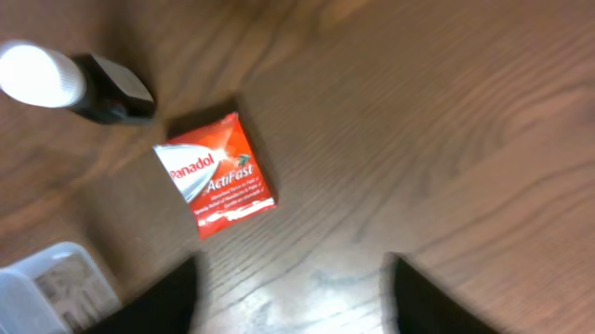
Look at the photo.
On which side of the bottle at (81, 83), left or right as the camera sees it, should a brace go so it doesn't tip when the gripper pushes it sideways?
left

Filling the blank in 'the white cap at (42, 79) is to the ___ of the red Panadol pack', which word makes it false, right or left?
right

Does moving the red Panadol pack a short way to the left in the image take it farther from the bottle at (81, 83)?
no

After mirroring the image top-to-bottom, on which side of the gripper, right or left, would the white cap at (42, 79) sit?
left

